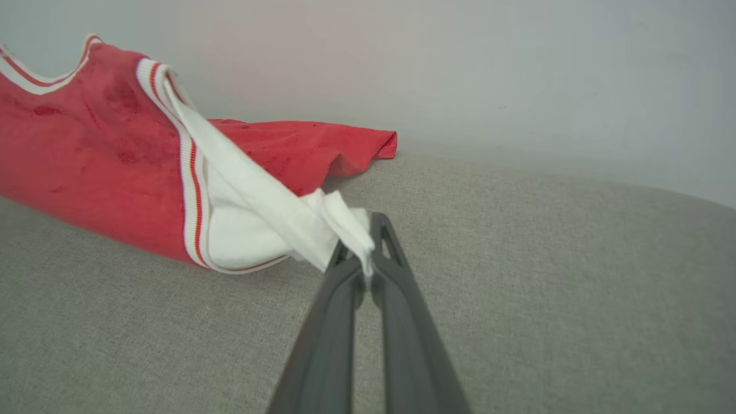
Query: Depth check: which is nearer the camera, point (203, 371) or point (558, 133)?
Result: point (203, 371)
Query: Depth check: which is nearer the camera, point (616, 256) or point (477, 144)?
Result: point (616, 256)
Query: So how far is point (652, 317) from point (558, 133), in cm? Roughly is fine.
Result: approx. 29 cm
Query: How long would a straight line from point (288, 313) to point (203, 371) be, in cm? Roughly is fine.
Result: approx. 6 cm
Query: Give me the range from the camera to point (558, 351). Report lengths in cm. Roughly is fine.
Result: approx. 18 cm
